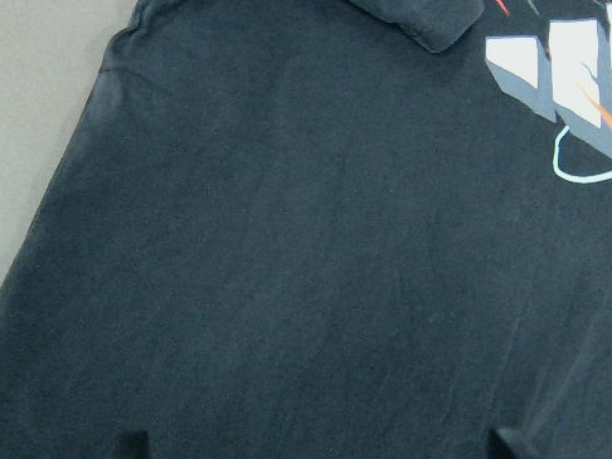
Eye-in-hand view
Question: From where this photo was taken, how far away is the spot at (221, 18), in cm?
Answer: 35.4 cm

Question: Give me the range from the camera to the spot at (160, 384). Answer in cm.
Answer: 30.4 cm

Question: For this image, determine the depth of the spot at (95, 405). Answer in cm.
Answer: 29.1 cm

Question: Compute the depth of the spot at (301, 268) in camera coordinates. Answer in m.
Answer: 0.342 m

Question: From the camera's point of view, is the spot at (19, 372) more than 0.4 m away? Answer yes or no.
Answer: no

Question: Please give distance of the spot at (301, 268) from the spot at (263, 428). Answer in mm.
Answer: 91 mm

